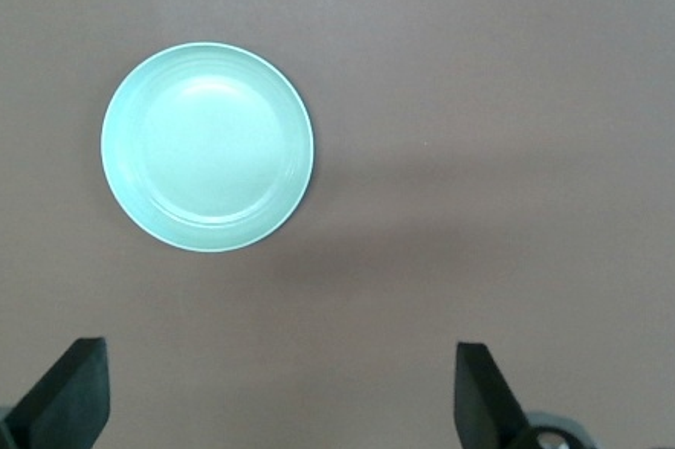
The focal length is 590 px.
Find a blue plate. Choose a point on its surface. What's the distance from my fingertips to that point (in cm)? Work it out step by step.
Where the fingertips would meet: at (287, 355), depth ≈ 16.4 cm
Blue plate: at (208, 129), depth ≈ 57.2 cm
Ahead = object depth - fingertip depth = 57.2 - 16.4 = 40.8 cm
Right of the fingertips ≈ -10.3 cm
Down from the fingertips ≈ -7.0 cm
Straight-line distance = √(ahead² + right² + down²) = √(40.8² + (-10.3)² + (-7.0)²) = 42.7 cm
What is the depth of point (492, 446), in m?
0.12
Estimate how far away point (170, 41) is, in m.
0.56
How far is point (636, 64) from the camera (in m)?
0.57
